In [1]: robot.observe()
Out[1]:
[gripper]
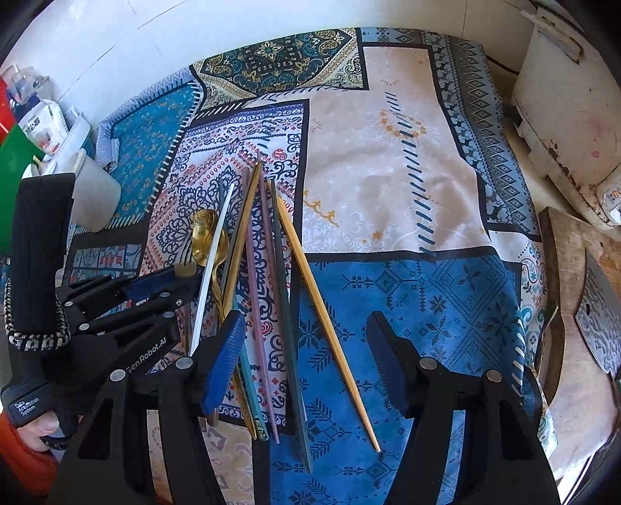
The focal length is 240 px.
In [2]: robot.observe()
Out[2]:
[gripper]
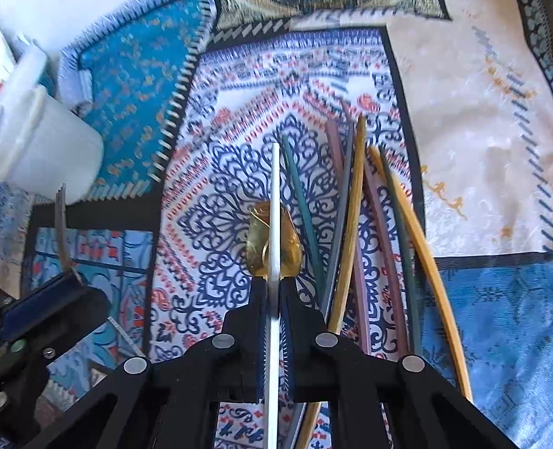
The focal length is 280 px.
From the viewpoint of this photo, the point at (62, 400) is 17 cm away.
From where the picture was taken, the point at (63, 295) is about 10 cm away.
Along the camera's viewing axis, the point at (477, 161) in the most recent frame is 14 cm out.
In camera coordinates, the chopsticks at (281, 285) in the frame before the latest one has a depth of 17 cm.
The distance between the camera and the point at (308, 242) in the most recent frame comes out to 16 cm.
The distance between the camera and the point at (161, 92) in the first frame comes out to 27 cm.
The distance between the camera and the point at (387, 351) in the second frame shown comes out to 13 cm.
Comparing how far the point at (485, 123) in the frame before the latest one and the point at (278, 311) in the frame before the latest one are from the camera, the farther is the point at (485, 123) in the frame before the latest one.
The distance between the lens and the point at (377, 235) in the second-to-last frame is 18 cm.
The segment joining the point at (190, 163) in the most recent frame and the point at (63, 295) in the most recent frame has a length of 12 cm.
